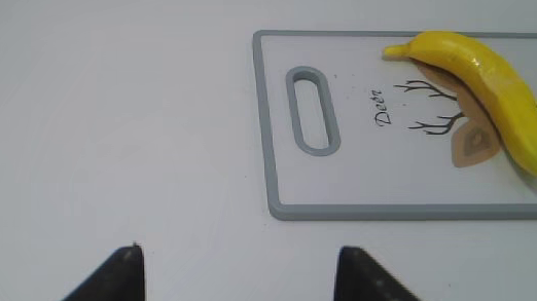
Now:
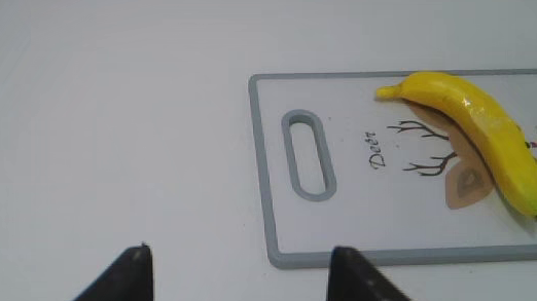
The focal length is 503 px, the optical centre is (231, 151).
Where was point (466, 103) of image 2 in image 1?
[476, 63]
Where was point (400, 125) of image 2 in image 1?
[407, 85]
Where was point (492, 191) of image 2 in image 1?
[499, 151]
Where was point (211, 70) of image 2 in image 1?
[214, 25]
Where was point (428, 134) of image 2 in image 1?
[436, 93]
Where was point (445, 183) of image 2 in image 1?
[452, 142]
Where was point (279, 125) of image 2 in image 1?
[283, 81]
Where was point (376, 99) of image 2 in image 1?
[383, 58]
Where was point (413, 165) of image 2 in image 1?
[419, 124]
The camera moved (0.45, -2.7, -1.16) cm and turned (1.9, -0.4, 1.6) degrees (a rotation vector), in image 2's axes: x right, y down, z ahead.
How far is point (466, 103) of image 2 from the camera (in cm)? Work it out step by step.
Match in image 1: (476, 63)
Lens distortion: small
Without the rotation = (476, 63) rotated by (-1.9, 0.4, -1.6) degrees = (477, 73)
Parallax in y = 73 − 103 = -30 px
Pixels from centre = 73 − 151 = -78 px
Depth = (focal length × move down − pixels from centre × move ahead) / parallax = (503 × (-2.7) − (-78) × (-1.16)) / (-30) = (-1358.1 − 90.48) / (-30) = -1448.58 / (-30) = 48.3 cm
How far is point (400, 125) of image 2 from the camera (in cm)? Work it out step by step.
Match in image 1: (407, 85)
Lens distortion: small
Without the rotation = (407, 85) rotated by (-1.9, 0.4, -1.6) degrees = (409, 97)
Parallax in y = 97 − 125 = -28 px
Pixels from centre = 97 − 151 = -54 px
Depth = (focal length × move down − pixels from centre × move ahead) / parallax = (503 × (-2.7) − (-54) × (-1.16)) / (-28) = (-1358.1 − 62.64) / (-28) = -1420.74 / (-28) = 50.7 cm
